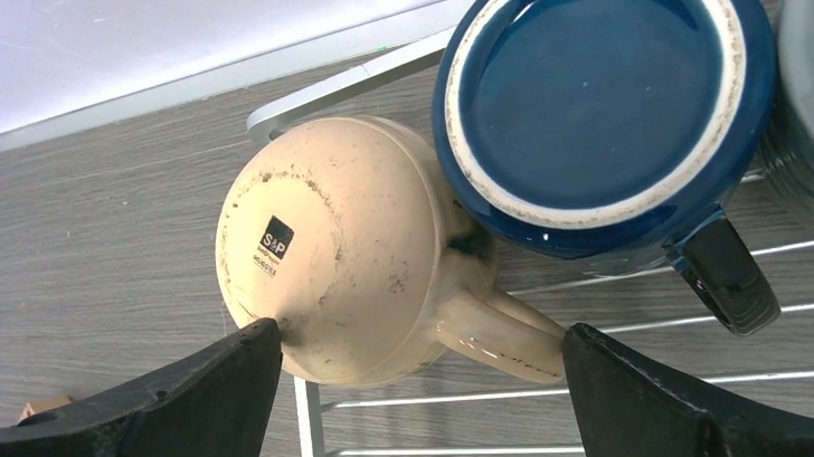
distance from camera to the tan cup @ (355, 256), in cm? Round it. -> ~14 cm
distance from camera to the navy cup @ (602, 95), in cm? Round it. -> ~12 cm
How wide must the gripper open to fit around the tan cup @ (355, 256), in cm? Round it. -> ~9 cm
